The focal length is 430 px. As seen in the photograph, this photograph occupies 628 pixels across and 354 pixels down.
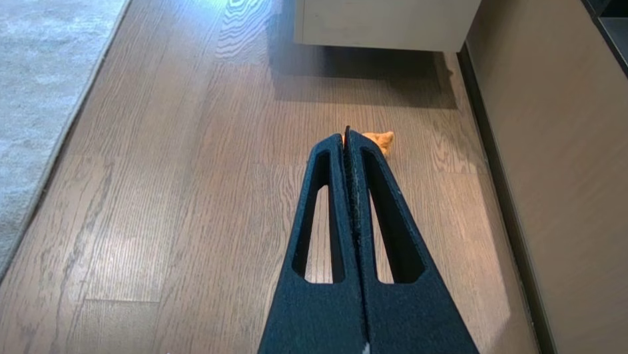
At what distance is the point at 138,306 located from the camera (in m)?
0.72

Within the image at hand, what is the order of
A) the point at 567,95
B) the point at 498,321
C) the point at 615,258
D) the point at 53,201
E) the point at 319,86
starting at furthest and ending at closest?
the point at 319,86, the point at 53,201, the point at 498,321, the point at 567,95, the point at 615,258

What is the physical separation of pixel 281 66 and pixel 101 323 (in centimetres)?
69.3

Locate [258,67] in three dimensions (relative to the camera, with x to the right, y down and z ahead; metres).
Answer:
(-0.141, -0.277, 1.065)

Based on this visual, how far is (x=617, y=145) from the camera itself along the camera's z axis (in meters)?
0.58

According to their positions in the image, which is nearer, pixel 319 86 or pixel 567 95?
pixel 567 95

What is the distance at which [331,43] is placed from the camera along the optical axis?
0.95 m

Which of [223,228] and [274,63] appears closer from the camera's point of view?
[223,228]

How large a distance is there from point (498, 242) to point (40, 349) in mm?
817

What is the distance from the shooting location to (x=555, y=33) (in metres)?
0.71

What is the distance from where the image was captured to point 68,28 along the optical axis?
1.09 m

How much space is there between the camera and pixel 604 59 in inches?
23.62

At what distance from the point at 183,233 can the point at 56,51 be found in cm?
62.6

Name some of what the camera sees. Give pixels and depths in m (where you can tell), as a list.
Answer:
- floor (162, 203): 0.829 m
- cloth (381, 140)

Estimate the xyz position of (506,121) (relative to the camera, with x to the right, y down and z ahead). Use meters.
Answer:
(0.385, -0.113, 0.860)

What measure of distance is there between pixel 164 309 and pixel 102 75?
606 millimetres

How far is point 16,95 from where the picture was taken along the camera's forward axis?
0.95m

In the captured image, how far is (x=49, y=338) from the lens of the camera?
679mm
